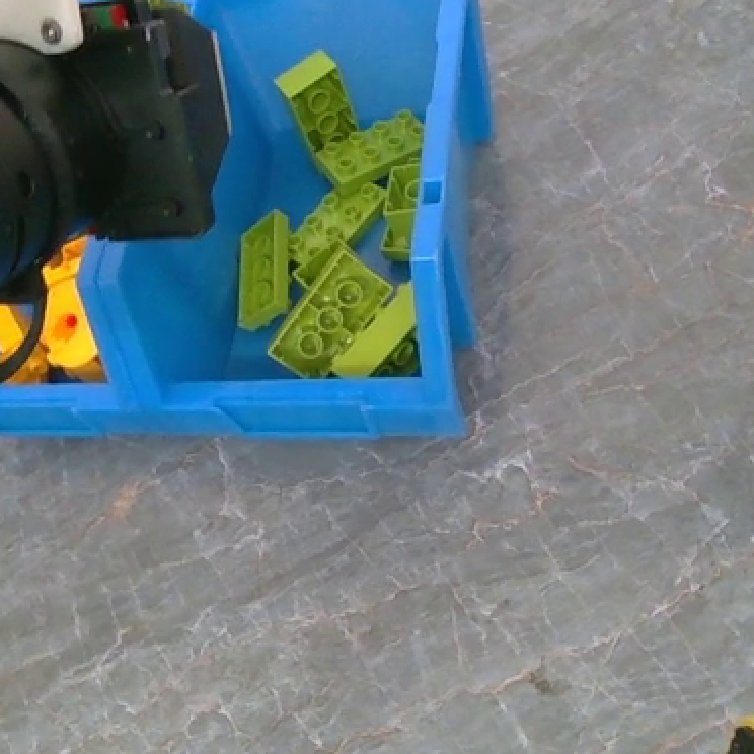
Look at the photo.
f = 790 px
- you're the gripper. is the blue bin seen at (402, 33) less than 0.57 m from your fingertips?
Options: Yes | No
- Yes
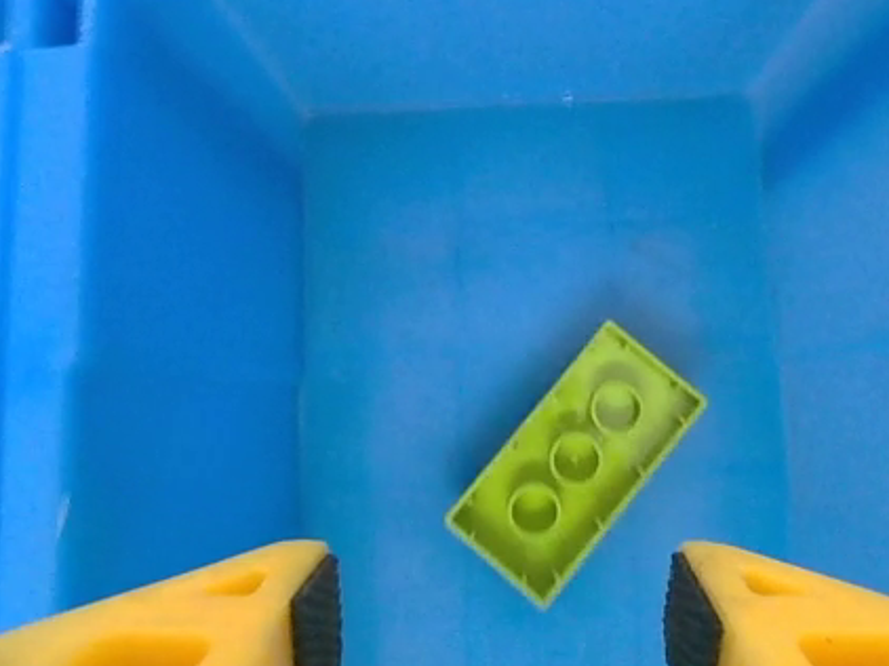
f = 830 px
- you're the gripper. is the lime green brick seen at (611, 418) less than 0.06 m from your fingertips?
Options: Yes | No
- No
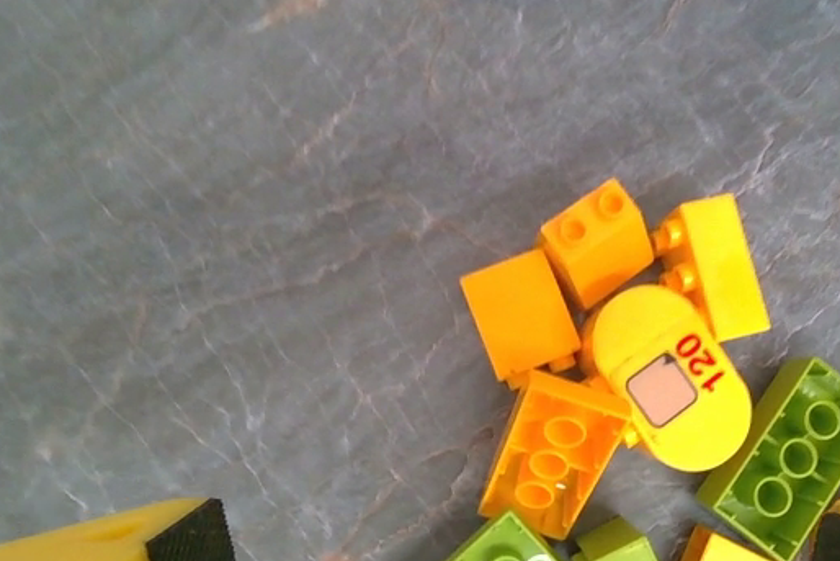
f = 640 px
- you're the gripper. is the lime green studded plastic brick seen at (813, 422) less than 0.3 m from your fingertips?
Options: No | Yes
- Yes
